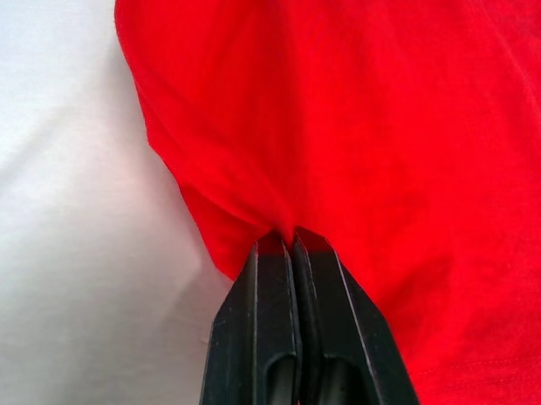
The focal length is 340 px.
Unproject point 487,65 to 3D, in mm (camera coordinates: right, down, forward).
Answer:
(103, -65, 161)

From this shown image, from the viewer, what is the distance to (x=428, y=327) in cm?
10.2

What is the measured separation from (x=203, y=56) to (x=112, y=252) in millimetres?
80

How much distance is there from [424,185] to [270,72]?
2.85 inches

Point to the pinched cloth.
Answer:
(276,170)

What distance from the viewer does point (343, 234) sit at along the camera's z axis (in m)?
0.110

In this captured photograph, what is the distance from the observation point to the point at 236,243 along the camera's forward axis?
0.312 feet

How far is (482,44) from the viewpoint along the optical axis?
165mm

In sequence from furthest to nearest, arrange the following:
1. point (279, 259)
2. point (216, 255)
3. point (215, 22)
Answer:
point (215, 22)
point (216, 255)
point (279, 259)

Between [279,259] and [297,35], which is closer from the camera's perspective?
[279,259]

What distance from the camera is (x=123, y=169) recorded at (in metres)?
0.119

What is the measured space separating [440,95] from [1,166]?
174 millimetres

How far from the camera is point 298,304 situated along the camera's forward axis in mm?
68

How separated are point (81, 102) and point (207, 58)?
0.165 ft

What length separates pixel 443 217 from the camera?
122mm

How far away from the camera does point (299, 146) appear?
120mm

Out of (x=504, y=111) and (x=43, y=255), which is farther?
(x=504, y=111)

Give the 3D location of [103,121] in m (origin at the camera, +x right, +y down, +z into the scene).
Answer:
(-0.062, -0.030, 0.126)
